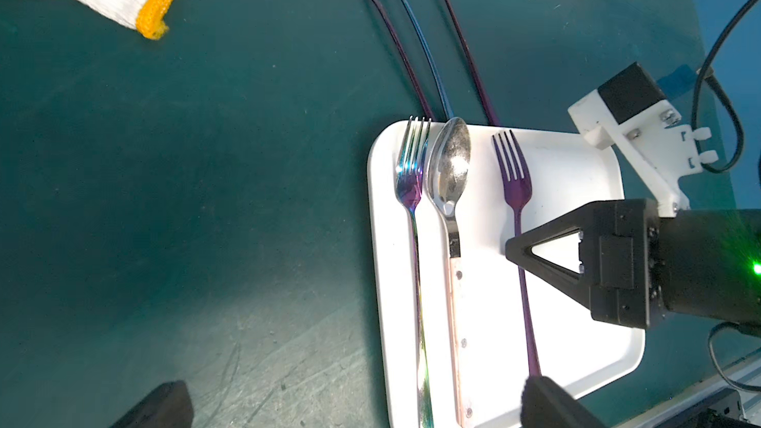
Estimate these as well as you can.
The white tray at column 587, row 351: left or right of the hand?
right
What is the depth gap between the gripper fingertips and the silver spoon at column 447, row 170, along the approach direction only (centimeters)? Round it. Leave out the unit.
16
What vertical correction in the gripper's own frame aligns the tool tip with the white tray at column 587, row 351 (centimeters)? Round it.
19 down
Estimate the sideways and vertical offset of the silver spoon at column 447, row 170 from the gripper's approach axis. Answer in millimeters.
64 right, then 21 down
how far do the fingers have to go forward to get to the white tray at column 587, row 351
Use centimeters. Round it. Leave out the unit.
15
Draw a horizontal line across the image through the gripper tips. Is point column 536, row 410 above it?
No.
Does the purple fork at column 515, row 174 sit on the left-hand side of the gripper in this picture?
No.
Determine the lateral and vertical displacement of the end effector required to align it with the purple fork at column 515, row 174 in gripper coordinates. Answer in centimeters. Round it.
13 right, then 4 down
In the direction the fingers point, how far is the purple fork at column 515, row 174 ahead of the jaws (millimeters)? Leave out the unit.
202
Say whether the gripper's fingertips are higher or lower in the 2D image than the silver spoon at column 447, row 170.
Lower.
